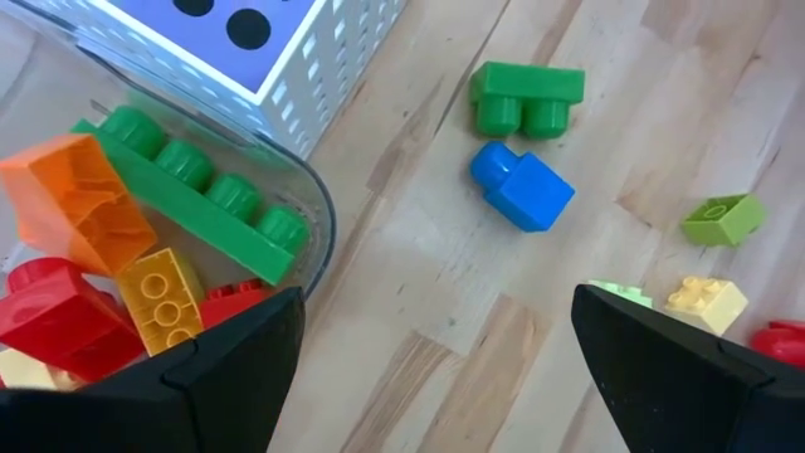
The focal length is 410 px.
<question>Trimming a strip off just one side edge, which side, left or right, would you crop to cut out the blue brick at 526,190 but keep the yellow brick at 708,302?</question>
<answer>left</answer>
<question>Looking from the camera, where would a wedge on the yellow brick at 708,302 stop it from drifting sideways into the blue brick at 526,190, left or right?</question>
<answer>left</answer>
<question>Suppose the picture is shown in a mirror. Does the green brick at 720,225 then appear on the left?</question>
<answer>yes</answer>
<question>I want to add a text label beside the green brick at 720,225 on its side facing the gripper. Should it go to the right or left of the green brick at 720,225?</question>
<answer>left</answer>
